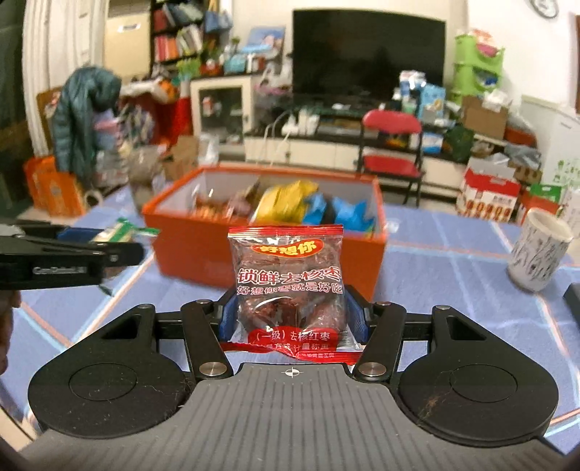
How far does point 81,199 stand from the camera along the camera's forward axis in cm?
125.6

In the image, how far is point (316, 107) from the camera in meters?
1.546

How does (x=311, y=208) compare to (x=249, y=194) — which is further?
(x=249, y=194)

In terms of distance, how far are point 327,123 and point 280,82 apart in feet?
1.444

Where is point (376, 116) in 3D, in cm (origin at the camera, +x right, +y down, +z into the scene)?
(39.6, -54.4, 122.1)

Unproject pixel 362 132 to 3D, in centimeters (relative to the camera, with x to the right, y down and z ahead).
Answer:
(32.9, -46.9, 125.9)

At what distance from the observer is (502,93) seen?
1.187 meters

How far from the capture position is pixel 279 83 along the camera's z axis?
1605 mm

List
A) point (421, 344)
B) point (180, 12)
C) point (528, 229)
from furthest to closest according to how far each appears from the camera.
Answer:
point (180, 12)
point (528, 229)
point (421, 344)

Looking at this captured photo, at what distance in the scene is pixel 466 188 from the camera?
1.281m

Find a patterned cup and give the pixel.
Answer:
[540,250]

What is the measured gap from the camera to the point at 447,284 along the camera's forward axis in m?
0.338

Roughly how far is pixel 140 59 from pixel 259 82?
49.02 inches

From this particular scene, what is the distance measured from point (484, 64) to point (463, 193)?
94.2 centimetres

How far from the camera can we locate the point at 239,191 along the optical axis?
440mm

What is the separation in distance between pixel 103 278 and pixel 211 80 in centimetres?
182.7

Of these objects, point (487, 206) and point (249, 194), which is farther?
point (487, 206)

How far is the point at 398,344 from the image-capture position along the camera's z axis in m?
0.068
